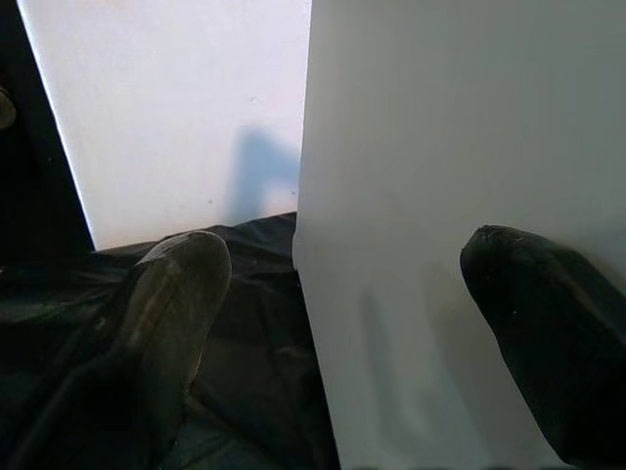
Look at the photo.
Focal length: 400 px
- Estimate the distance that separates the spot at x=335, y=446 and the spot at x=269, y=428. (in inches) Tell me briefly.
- Estimated: 2.3 inches.
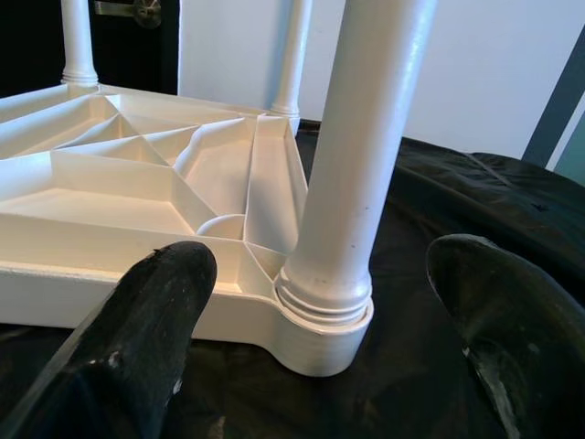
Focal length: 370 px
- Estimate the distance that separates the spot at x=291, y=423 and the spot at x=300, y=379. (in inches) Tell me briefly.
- Estimated: 1.0 inches.
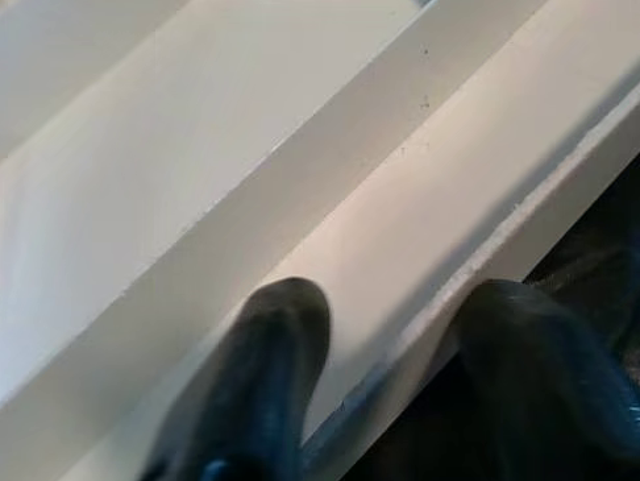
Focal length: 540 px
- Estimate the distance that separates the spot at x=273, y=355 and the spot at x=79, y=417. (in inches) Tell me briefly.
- Estimated: 3.0 inches.
